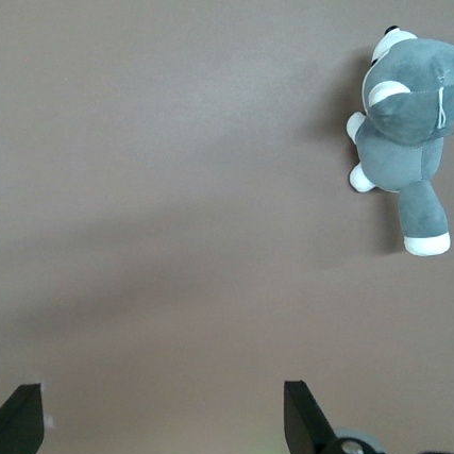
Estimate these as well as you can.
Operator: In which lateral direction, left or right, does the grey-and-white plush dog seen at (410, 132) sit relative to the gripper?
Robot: Right.
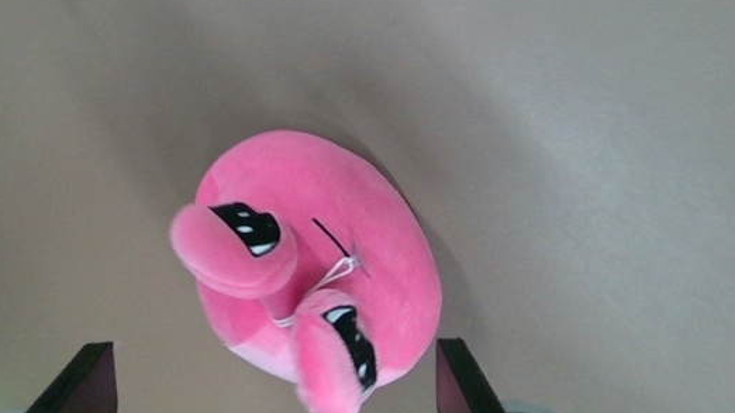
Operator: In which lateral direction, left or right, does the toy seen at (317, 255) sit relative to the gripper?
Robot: Right.
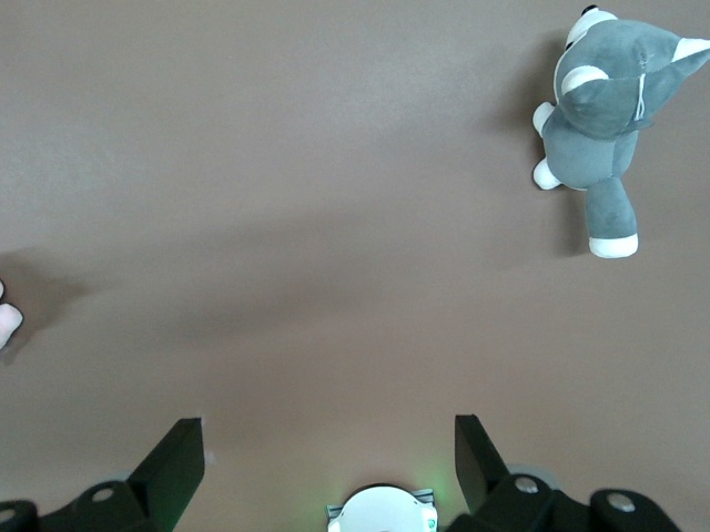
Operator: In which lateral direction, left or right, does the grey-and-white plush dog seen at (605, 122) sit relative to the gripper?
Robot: Right.
